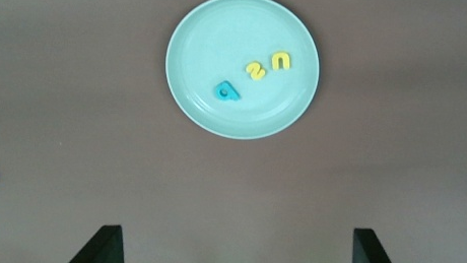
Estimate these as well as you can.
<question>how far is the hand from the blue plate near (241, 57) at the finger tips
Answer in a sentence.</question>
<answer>The gap from the gripper tips to the blue plate near (241, 57) is around 37.4 centimetres.</answer>
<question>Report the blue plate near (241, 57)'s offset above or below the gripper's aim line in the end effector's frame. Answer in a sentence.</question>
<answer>The up/down offset of the blue plate near (241, 57) from the tool axis, in the tool frame, is 6.6 centimetres up.</answer>
